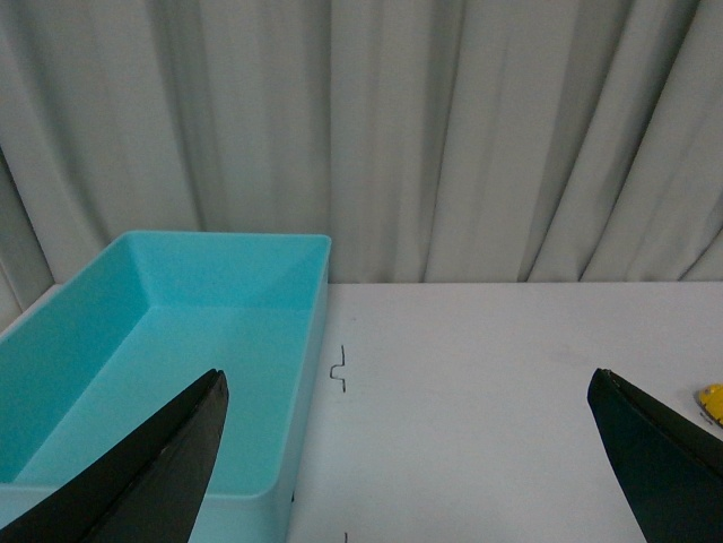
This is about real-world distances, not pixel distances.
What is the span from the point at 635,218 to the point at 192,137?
530 millimetres

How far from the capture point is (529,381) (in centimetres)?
46.1

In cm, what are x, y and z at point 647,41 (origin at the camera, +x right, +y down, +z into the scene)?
(28.3, -23.4, 44.1)

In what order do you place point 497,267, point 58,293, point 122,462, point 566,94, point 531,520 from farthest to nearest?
1. point 497,267
2. point 566,94
3. point 58,293
4. point 531,520
5. point 122,462

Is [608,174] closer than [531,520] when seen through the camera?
No

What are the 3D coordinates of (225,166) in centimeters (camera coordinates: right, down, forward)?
(-15.1, -12.4, 50.1)

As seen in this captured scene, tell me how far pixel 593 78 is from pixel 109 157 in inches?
20.92

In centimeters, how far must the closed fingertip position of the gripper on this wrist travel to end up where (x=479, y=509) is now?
29.6

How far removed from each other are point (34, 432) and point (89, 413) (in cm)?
4.4

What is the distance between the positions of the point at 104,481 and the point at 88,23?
497mm

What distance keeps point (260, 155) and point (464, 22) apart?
0.24 metres

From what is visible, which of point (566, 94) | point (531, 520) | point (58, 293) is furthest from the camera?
point (566, 94)

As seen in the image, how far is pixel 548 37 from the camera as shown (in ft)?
1.42

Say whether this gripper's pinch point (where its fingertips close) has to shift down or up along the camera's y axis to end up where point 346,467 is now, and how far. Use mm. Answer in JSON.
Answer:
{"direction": "down", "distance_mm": 133}

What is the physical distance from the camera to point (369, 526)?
12.83 inches

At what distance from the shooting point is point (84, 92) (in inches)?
18.05

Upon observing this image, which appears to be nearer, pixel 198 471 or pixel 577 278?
pixel 198 471

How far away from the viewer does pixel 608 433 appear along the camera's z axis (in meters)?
0.09

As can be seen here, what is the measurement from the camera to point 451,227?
0.55m

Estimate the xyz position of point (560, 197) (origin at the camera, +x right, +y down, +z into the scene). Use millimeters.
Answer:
(241, -97, 542)

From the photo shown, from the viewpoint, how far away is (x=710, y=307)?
58.4 centimetres

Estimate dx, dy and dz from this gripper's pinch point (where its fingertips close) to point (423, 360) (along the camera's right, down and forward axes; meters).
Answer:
(0.057, 0.067, 0.382)

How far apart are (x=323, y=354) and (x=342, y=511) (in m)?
0.18

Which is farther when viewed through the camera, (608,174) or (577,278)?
(577,278)

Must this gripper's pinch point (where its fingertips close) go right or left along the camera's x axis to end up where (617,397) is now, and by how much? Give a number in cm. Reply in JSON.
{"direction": "right", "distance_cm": 4.3}

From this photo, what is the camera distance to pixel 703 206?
541mm

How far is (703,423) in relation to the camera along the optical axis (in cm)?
41.8
